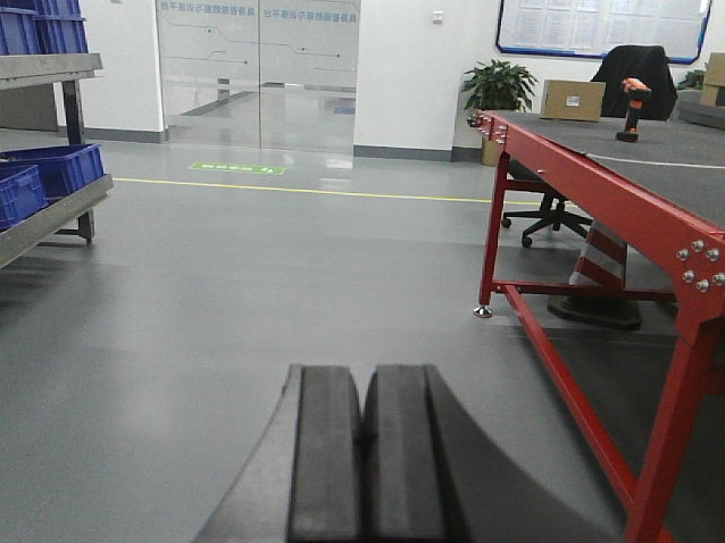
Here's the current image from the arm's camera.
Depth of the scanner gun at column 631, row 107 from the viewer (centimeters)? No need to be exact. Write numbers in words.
One hundred seventy-four centimetres.
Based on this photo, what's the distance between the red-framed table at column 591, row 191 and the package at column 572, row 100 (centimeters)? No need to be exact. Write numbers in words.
One hundred twelve centimetres.
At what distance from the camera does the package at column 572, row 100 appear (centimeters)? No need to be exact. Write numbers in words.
Two hundred twenty-five centimetres.
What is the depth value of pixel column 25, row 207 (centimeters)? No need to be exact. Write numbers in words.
Two hundred five centimetres.
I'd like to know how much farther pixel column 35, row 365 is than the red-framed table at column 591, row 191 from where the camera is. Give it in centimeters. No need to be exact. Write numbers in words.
Fifty centimetres.
